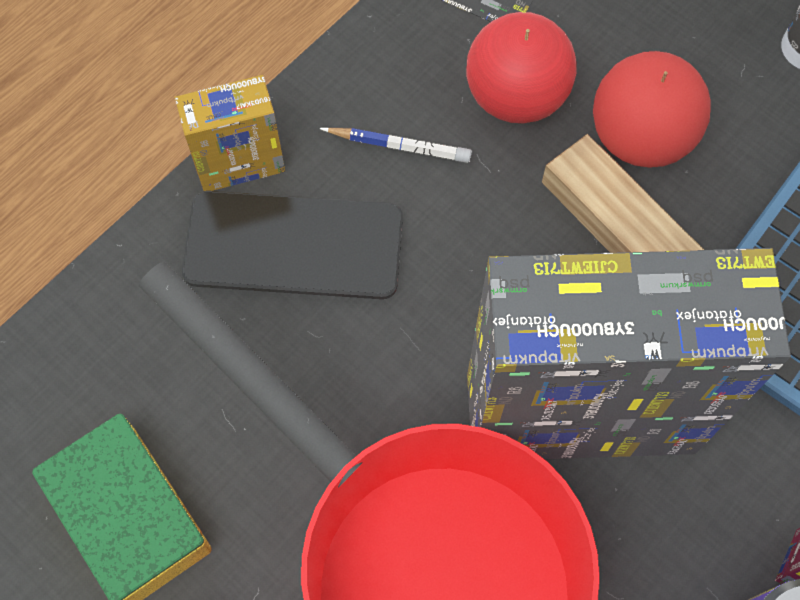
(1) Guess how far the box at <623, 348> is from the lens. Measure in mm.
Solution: 587mm
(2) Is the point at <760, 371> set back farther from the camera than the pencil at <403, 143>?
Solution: No
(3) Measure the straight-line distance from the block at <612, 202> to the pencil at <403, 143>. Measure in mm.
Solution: 161mm
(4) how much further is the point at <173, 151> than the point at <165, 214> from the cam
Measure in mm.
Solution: 760mm
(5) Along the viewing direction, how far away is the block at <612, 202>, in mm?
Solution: 814mm
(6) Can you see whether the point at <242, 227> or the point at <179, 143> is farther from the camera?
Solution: The point at <179, 143>
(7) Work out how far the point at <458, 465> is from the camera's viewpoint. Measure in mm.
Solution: 758mm
